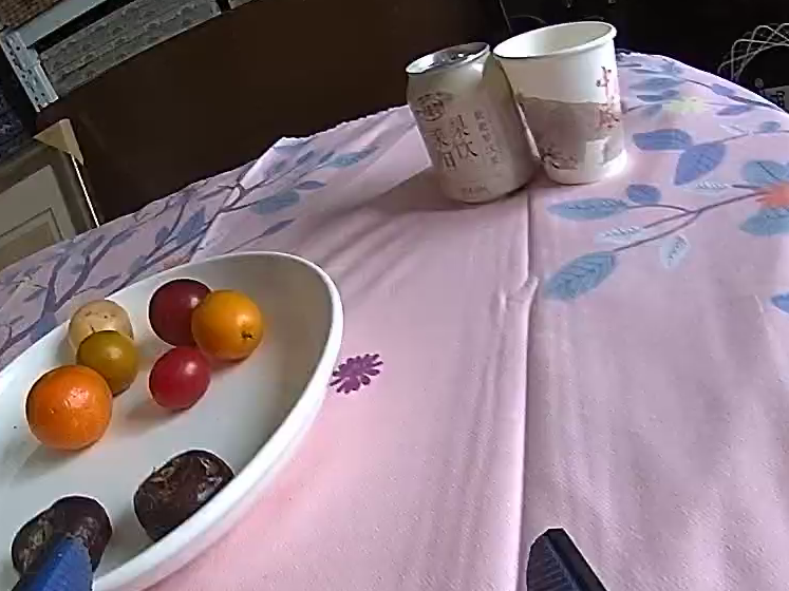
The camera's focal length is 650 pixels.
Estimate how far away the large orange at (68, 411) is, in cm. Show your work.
Actual size ≈ 4.3 cm
Edge pixels: (68, 365), (68, 450)
Apparent size = 450 − 365 = 85 px
Distance = focal length × actual size ÷ apparent size = 650 × 4.3 ÷ 85 = 32.9 cm
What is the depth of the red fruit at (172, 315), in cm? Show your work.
Actual size ≈ 3.7 cm
Edge pixels: (165, 341), (184, 279)
Apparent size = √((184 − 165)² + (341 − 279)²) = 65 px
Distance = focal length × actual size ÷ apparent size = 650 × 3.7 ÷ 65 = 37.0 cm
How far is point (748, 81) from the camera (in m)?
0.873
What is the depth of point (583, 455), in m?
0.207
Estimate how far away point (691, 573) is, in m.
0.154
